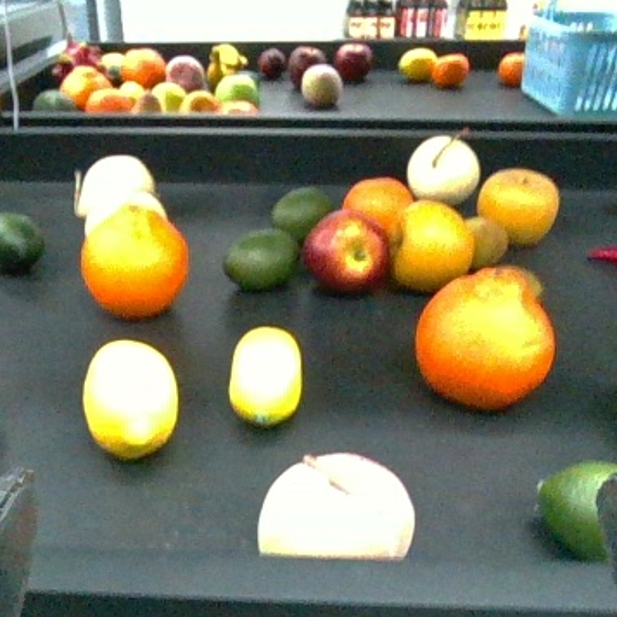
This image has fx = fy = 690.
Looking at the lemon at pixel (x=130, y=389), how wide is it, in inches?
2.5

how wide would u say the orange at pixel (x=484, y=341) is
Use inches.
3.9

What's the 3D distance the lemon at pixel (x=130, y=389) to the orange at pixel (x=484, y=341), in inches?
9.9

